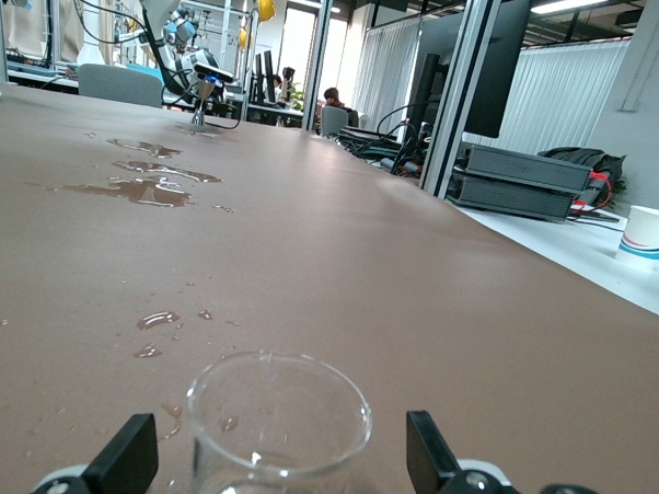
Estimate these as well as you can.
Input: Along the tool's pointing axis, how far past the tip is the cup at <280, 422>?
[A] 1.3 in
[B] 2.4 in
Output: [A] 1.3 in
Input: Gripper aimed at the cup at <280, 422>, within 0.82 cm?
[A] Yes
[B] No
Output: [B] No
